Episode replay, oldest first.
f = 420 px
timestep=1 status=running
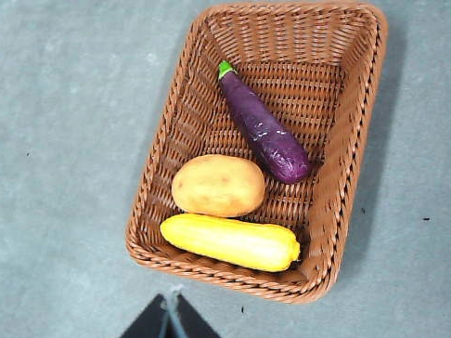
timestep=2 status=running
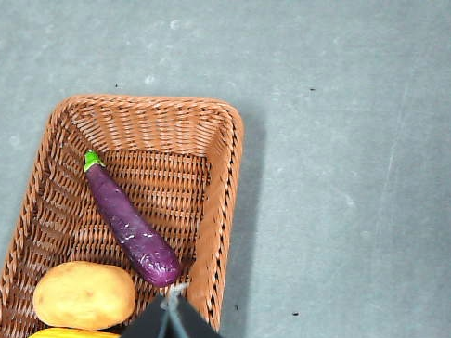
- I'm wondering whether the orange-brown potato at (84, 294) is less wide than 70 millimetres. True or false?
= True
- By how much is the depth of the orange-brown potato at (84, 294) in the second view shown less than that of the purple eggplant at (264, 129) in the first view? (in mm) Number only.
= 57
